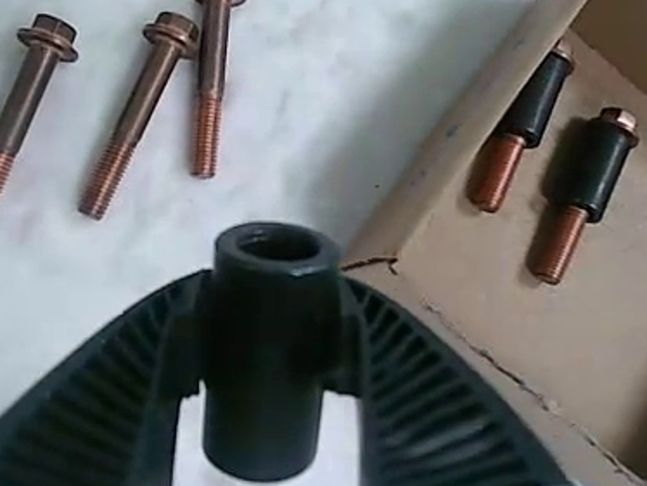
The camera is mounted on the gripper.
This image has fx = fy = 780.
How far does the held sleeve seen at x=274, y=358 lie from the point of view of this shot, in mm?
118 mm.
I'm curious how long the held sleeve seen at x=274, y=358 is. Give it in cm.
4.2 cm.
